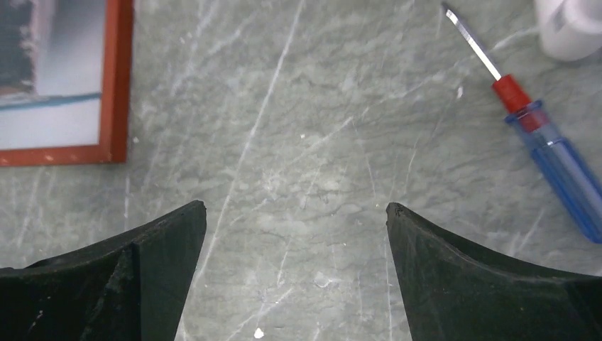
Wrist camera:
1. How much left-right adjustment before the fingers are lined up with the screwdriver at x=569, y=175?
right: 6.7 in
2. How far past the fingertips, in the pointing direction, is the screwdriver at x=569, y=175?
1.5 in
